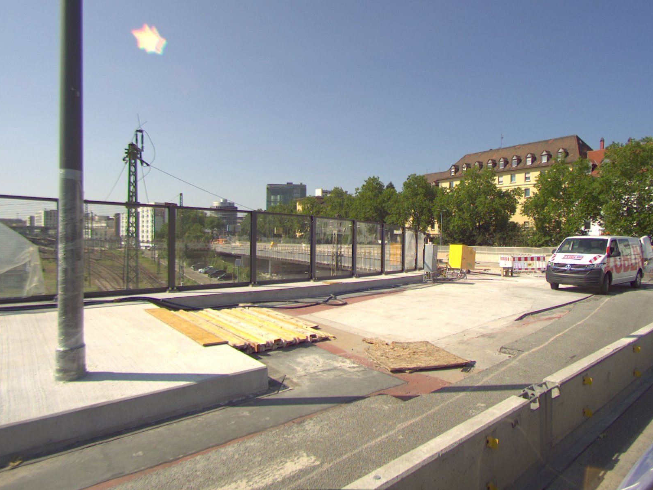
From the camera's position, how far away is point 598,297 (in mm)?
12301

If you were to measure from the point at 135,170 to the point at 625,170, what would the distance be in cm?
6272

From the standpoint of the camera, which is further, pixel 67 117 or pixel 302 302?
pixel 302 302

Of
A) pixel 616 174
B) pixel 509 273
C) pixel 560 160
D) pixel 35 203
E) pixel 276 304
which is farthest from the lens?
pixel 560 160

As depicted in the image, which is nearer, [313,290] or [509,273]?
[313,290]

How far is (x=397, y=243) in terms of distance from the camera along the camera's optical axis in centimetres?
1955

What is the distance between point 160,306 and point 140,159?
477 inches

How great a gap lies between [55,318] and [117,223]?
2547 millimetres

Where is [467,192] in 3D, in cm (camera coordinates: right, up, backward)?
(2617, 938, -7416)

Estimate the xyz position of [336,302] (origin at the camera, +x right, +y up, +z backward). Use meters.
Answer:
(0.23, -1.33, -9.72)

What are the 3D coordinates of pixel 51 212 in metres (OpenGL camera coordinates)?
(-5.04, 0.56, -7.62)

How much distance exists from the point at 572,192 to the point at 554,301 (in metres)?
58.8

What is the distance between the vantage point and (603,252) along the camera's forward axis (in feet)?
43.7

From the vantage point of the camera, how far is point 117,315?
21.5 ft

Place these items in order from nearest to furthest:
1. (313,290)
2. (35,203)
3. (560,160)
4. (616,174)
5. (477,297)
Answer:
(35,203)
(313,290)
(477,297)
(616,174)
(560,160)

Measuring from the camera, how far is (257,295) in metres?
9.53

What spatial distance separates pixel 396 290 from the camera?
40.3ft

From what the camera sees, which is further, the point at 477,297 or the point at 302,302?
the point at 477,297

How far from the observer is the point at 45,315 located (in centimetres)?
640

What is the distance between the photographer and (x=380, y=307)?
30.1ft

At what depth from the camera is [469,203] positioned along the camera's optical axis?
71.3 m

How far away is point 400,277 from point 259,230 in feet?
19.5

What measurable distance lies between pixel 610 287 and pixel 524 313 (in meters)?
8.24
